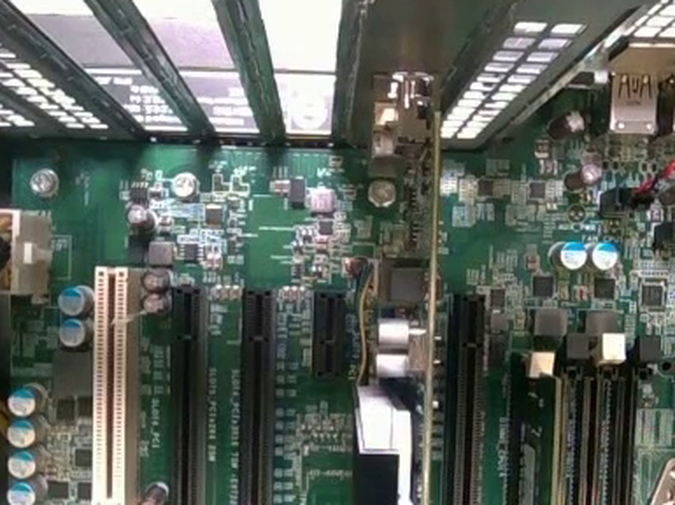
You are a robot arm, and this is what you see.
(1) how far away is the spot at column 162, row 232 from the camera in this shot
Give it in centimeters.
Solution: 21 centimeters.
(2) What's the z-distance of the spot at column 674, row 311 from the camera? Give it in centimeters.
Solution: 21 centimeters.
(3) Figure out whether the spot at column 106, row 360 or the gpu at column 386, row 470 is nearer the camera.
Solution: The gpu at column 386, row 470.
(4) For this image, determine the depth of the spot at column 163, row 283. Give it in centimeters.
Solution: 20 centimeters.
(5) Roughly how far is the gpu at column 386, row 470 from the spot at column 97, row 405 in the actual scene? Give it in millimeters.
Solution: 97 millimeters.
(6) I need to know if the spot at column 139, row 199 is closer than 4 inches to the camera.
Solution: No.
